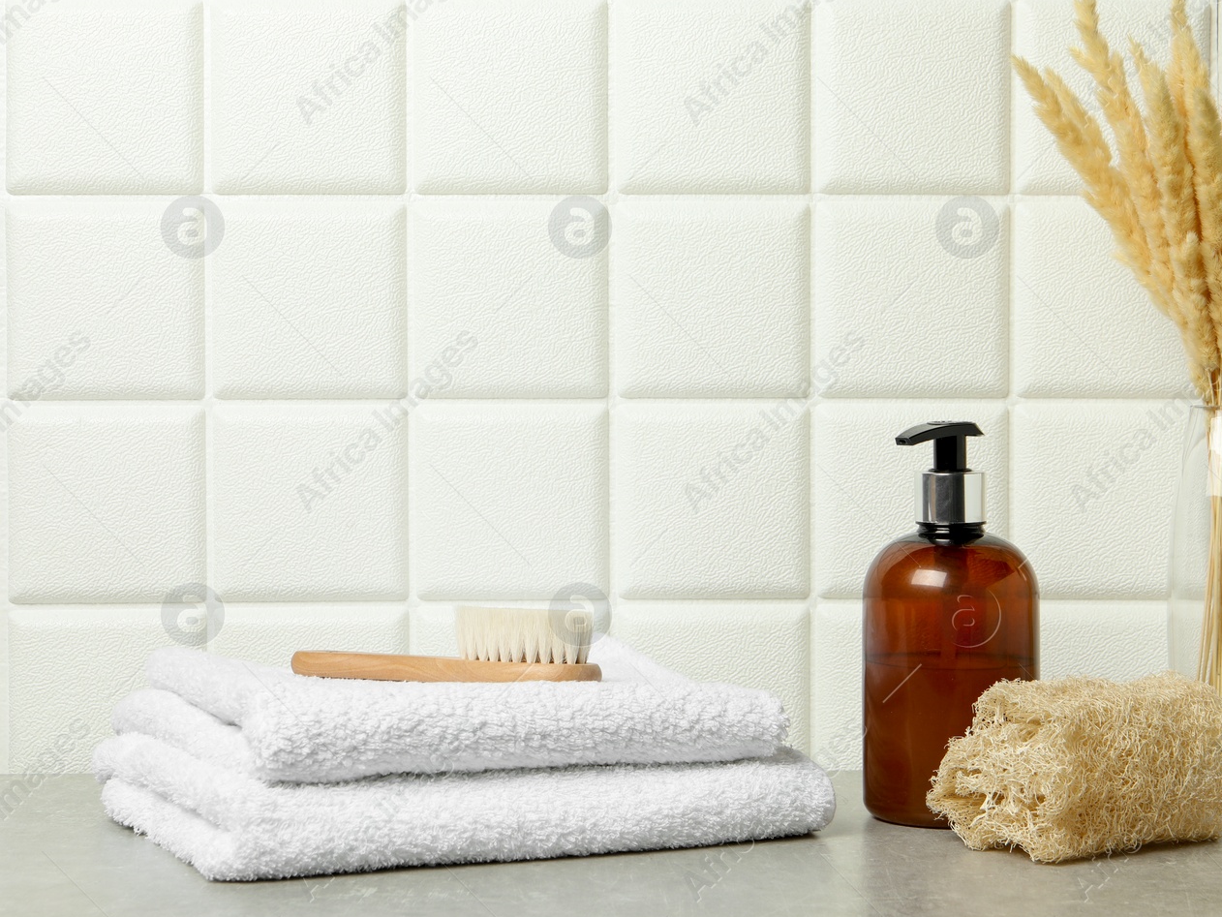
What is the depth value of the wooden bath brush? Give it in centimetres. Digits only. Answer: 88.9
Tell me the distance between the camera and the natural loofah sponge. Give it in centimetres. Digits only. Answer: 80.8
i need the depth for the amber glass soap dispenser
Give it in centimetres. Digits only. Answer: 86.8
Using depth, how far is the amber glass soap dispenser located at (939, 628) from the natural loofah sponge located at (1089, 767)? Give it in centimetres. Digits only. Answer: 9.8
What is the depth value of the dried spikelet bouquet? Give it in centimetres. Digits only. Answer: 90.2
Quick one: depth of the folded white towel located at (446, 809)? Give it in centimetres. Digits only. Answer: 79.8
camera to pixel (772, 259) distance pls
Give it in centimetres. Digits only. Answer: 101.0
